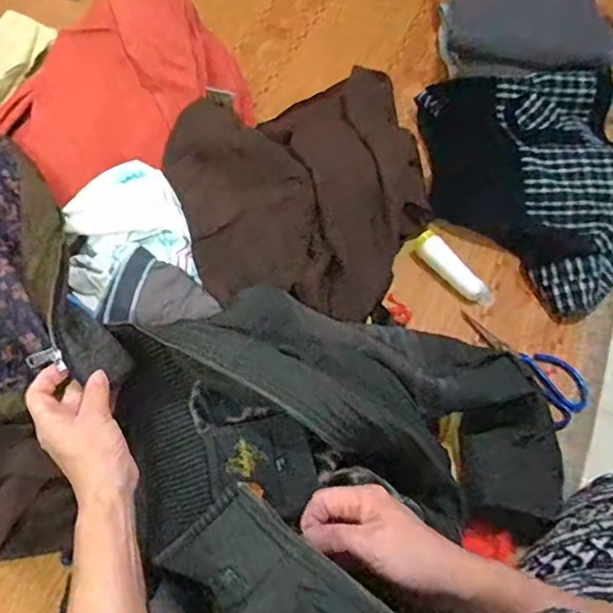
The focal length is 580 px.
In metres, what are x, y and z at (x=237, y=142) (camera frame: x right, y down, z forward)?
(-0.096, -0.228, 0.794)

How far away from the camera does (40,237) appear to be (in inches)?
26.27

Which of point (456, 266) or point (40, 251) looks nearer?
point (40, 251)

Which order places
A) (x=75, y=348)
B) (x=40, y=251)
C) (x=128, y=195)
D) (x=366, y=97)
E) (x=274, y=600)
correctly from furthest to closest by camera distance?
1. (x=366, y=97)
2. (x=128, y=195)
3. (x=40, y=251)
4. (x=75, y=348)
5. (x=274, y=600)

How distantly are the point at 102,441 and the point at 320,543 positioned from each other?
192 mm

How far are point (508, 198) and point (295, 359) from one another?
22.03 inches

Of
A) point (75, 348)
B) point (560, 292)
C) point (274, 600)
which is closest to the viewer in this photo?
point (274, 600)

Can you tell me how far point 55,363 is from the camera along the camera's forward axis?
51.9 cm

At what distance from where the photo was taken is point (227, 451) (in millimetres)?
570

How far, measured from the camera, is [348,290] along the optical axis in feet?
2.64

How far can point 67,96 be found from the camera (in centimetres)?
83.0

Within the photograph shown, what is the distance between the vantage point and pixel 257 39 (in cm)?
112.9

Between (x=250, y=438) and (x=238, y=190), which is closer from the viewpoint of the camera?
(x=250, y=438)

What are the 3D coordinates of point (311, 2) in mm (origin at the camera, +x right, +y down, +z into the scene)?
(8, -649, 1226)

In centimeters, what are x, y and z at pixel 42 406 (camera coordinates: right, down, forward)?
(-23.5, 8.9, 50.0)

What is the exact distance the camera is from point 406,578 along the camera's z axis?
0.43 meters

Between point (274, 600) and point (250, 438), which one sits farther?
point (250, 438)

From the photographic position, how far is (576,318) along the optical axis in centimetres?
86.9

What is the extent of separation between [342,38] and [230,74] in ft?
1.10

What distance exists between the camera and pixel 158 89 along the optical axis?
2.719ft

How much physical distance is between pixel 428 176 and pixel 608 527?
0.56 meters

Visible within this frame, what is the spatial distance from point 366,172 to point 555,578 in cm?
56.3

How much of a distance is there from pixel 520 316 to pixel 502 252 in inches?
4.26
